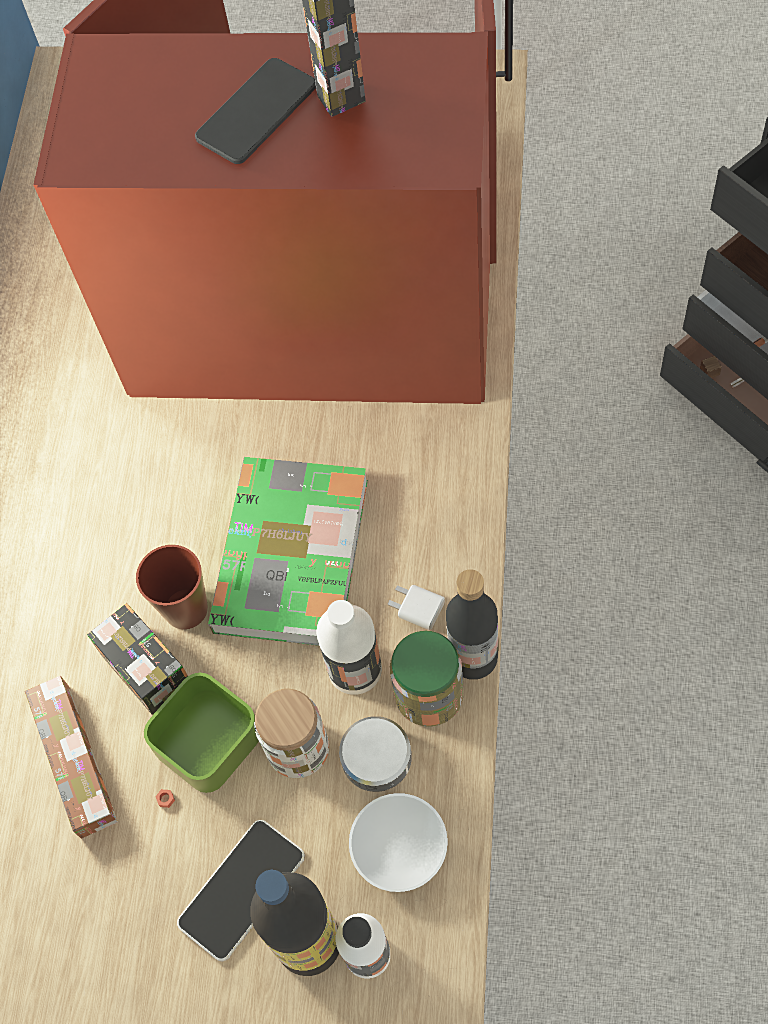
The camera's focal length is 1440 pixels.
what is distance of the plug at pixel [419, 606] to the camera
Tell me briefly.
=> Roughly 1.8m.
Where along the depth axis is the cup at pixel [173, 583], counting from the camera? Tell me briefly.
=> The cup at pixel [173, 583] sits about 1.8m away.
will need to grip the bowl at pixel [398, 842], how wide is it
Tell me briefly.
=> 0.1m, roughly.
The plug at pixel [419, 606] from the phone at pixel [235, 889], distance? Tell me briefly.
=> I get 0.4m.
